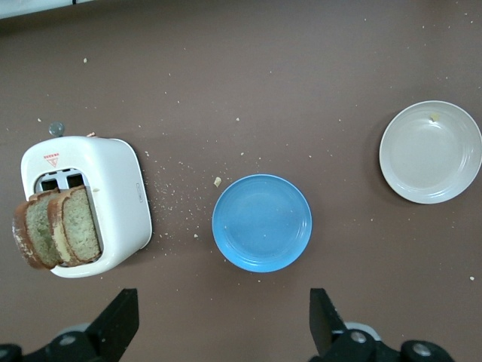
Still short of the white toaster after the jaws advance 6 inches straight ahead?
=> yep
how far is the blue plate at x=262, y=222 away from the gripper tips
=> roughly 17 inches
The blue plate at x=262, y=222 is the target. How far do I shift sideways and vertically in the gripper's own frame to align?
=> right by 2 inches / down by 2 inches
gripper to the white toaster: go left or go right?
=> left
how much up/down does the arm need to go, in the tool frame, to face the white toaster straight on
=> up by 1 inch
